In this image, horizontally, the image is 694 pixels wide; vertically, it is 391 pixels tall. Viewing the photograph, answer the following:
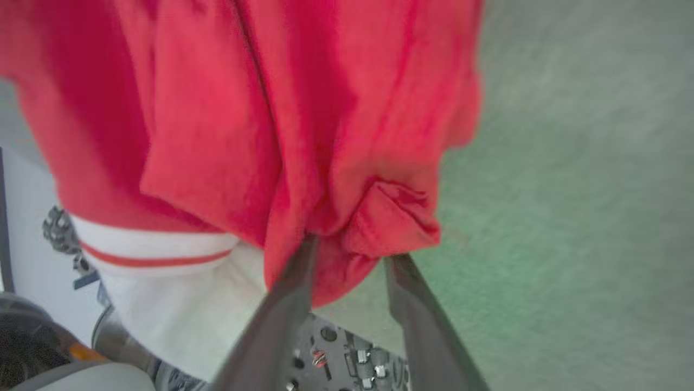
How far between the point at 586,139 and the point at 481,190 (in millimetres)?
33

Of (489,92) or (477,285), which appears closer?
(489,92)

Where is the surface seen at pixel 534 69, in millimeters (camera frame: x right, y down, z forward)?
(54, -36, 75)

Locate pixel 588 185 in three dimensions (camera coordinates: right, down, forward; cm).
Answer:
(7.5, -0.3, 8.1)

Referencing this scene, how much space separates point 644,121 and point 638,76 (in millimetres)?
13

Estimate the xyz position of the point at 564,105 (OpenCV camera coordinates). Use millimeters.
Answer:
(64, -26, 76)

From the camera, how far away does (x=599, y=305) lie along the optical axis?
91 mm

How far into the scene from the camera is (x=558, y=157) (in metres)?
0.081

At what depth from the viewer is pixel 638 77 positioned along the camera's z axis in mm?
69

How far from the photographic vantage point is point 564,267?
0.302 feet

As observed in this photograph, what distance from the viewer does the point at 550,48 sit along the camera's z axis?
0.073 m

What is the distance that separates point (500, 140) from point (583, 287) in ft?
0.200

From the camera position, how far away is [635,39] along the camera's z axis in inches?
2.64

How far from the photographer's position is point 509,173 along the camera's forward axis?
87mm

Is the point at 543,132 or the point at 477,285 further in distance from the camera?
the point at 477,285

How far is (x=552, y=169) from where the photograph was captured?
3.26 inches

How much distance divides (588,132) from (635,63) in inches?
0.82

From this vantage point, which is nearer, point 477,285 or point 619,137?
point 619,137

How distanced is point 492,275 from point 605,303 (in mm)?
38

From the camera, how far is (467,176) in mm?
93
